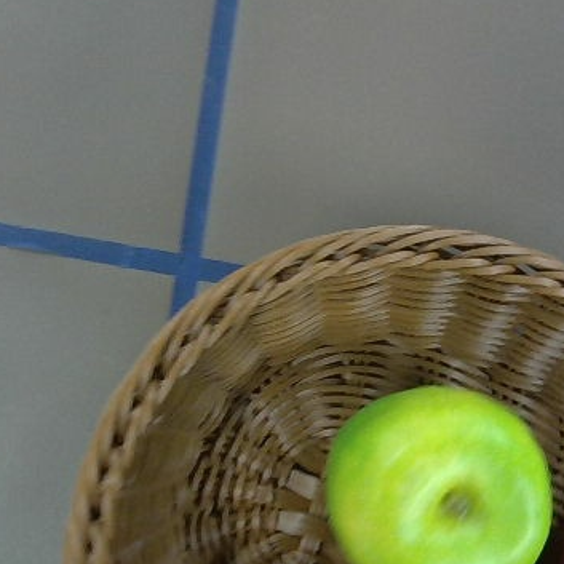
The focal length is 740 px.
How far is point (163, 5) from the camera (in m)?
0.318
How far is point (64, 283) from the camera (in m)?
0.317
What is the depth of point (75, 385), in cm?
31.8
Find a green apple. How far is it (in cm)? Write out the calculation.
Pixel: (438, 473)
Edges: (326, 496), (550, 496)
Apparent size = 550 - 326 = 224 px
Actual size ≈ 7.9 cm
Depth = focal length * actual size / apparent size = 740 * 7.9 / 224 = 26.1 cm
